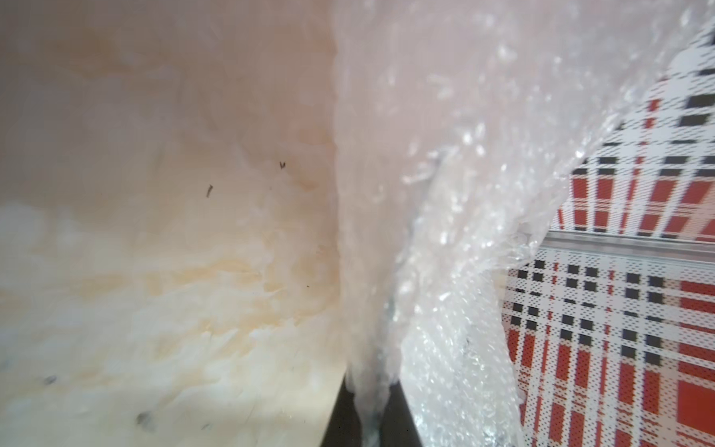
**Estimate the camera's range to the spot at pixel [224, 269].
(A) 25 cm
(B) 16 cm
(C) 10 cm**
B

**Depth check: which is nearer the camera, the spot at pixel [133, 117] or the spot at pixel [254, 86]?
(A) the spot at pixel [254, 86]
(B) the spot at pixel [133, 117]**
B

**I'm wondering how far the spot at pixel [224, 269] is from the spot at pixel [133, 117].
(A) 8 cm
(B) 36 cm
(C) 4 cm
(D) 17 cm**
A

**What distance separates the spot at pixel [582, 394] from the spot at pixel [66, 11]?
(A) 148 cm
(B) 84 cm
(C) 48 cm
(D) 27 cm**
B

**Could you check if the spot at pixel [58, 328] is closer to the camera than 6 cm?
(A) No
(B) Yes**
A

